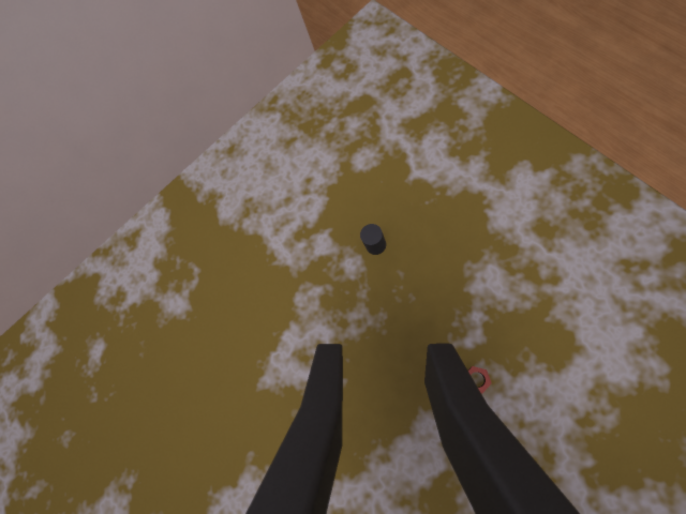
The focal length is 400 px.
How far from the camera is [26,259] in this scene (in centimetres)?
57.3

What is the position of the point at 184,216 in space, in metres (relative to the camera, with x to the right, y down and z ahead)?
(-0.146, -0.037, 0.372)

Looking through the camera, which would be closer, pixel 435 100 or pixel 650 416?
pixel 650 416

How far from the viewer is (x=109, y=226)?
632 mm

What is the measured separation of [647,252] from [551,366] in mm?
106

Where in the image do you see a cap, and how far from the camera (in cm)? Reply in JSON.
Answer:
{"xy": [373, 239], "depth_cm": 29.8}

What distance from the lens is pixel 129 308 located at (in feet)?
1.17

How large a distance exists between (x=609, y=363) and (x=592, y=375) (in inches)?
0.54

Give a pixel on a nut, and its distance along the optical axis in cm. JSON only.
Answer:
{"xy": [485, 375], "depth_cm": 27.3}

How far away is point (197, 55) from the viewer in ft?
1.74

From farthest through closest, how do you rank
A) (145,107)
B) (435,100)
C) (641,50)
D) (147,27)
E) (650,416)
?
(641,50)
(145,107)
(147,27)
(435,100)
(650,416)

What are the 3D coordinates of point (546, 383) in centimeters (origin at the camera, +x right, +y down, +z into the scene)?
(13.7, 8.6, 27.1)

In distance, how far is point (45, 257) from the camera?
592mm

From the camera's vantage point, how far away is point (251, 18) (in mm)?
545

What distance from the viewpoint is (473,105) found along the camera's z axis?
0.34 m

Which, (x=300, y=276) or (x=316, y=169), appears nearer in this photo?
(x=300, y=276)

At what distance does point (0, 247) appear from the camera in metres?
0.54

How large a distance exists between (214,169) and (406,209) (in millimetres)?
186

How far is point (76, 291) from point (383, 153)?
30.9 centimetres
